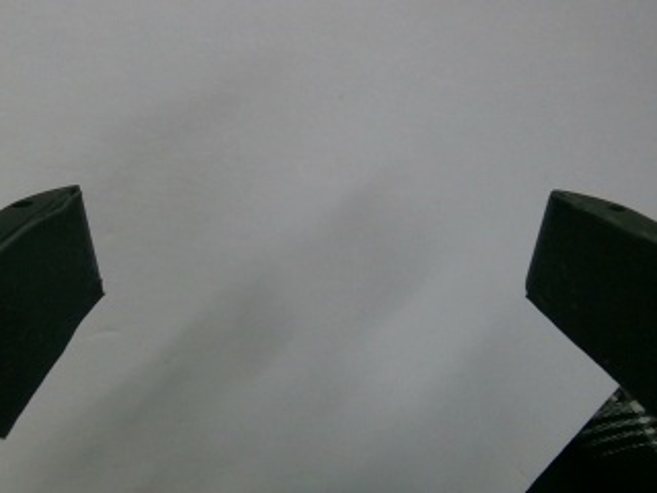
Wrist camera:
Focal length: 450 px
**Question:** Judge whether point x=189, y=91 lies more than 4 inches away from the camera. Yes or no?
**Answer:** Yes

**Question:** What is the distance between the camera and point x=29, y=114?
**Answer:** Its depth is about 16 centimeters.

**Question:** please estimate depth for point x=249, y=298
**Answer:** Approximately 15 centimeters.

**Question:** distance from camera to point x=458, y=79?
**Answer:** Close to 20 centimeters.

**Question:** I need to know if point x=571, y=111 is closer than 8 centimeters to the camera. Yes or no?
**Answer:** No

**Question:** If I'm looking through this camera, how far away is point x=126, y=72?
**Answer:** Estimated at 17 centimeters.

